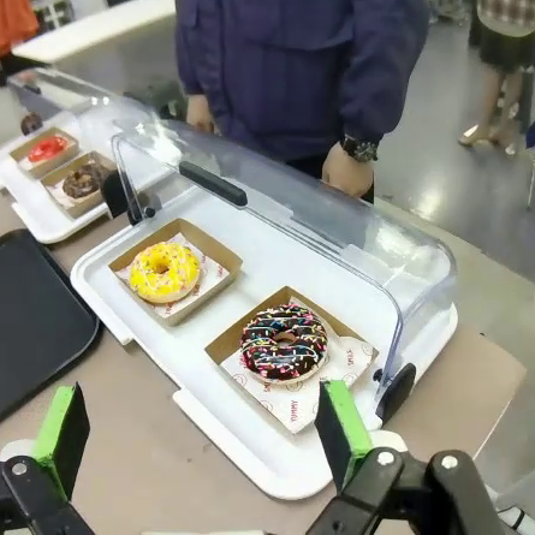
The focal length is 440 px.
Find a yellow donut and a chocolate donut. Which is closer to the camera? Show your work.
Yellow donut: at (162, 271), depth ≈ 57.9 cm
Chocolate donut: at (285, 339), depth ≈ 46.1 cm
Comparison: 46.1 < 57.9
Closer to the camera: chocolate donut
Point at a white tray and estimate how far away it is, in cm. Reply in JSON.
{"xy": [285, 463], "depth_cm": 38.8}
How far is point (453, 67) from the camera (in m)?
2.995
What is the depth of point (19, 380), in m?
0.506
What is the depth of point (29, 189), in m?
0.816
